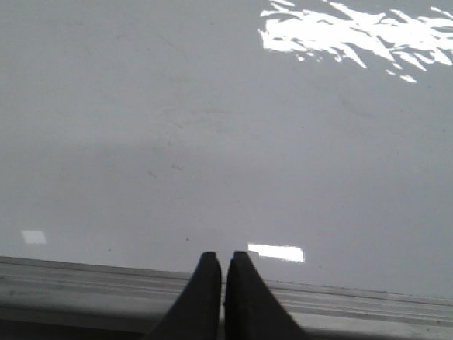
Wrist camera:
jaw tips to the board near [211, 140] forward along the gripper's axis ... 0.093 m
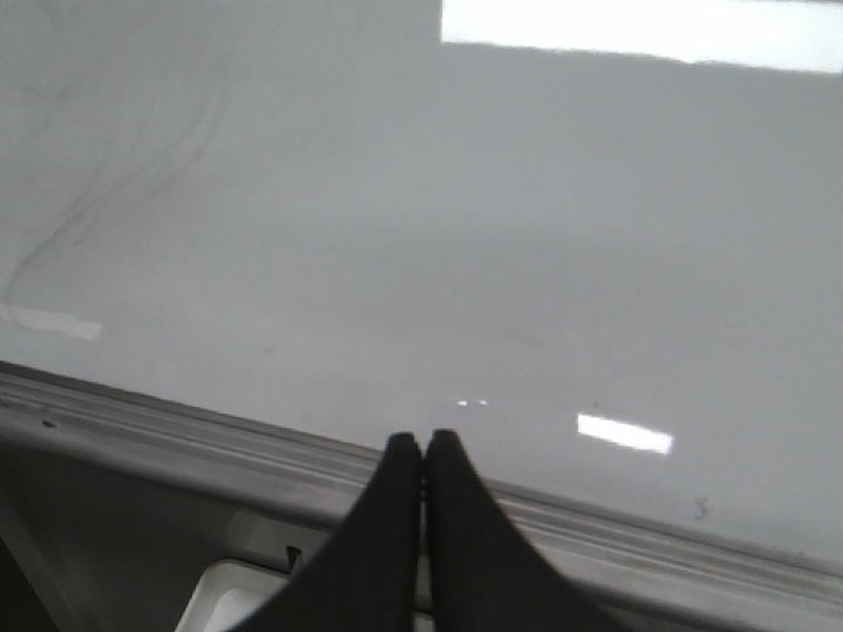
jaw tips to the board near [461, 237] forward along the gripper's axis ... 0.067 m
